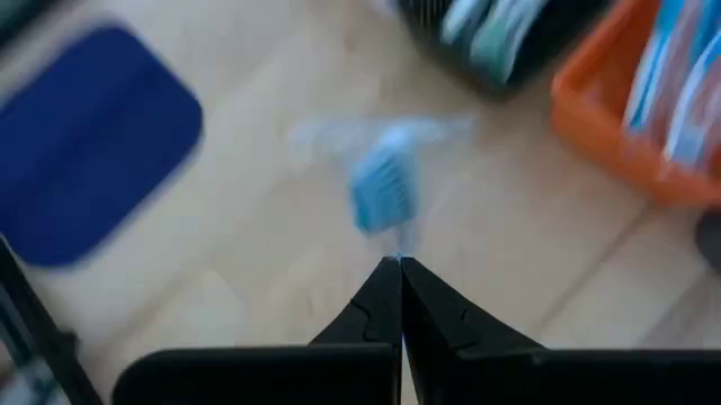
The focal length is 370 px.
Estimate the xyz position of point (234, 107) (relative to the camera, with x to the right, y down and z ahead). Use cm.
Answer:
(-10.3, -7.9, 29.0)

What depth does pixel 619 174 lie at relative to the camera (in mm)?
234

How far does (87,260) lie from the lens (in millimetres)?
280

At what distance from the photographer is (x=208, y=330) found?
255 millimetres

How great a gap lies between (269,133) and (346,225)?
9.5 centimetres

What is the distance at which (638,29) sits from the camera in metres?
0.237

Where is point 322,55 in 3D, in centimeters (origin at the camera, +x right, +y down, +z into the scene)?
(-3.2, -11.9, 28.8)

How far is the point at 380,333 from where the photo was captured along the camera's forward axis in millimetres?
63

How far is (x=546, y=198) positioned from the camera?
9.46 inches

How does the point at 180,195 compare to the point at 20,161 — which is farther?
the point at 20,161

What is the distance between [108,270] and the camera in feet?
0.904

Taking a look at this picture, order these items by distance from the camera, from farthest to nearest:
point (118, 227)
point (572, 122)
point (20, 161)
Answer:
point (20, 161) → point (118, 227) → point (572, 122)

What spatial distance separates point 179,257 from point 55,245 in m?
0.109

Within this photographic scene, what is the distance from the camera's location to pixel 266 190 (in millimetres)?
271

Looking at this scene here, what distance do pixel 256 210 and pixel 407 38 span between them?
17.4cm

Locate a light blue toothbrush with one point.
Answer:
[382, 192]

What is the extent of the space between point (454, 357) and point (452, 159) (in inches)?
8.25

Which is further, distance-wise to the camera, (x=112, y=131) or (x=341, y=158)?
(x=112, y=131)
